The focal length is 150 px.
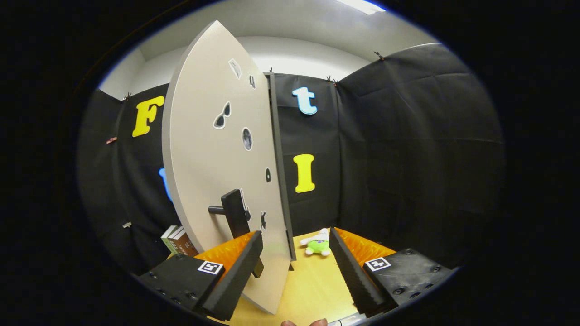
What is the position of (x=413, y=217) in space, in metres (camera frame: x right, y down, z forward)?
(0.696, 0.323, 0.603)

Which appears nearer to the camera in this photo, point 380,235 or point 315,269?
point 315,269

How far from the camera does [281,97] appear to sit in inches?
40.27

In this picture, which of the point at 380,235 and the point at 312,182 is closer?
the point at 380,235

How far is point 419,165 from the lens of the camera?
579 mm

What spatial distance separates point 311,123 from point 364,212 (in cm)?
94.4

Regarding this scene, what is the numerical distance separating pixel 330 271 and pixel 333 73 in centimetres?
184.1

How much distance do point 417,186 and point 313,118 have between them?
954 mm

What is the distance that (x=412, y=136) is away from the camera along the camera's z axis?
59.8cm

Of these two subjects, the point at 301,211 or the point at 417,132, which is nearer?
the point at 417,132

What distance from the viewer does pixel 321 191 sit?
1.27m

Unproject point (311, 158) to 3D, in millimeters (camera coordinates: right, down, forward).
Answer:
(140, -95, 1194)

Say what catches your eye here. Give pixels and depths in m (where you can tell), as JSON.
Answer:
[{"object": "ceiling", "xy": [290, 22]}, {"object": "plush toy", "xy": [318, 243], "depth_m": 0.679}, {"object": "swung-open cabinet door", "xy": [217, 149]}, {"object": "bench", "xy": [307, 285]}]

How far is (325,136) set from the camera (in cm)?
121.2

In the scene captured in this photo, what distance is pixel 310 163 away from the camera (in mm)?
1197

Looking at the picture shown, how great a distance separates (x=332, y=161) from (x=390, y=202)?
2.103 feet

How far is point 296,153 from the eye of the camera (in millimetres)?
1145

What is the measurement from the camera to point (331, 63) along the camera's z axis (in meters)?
1.17
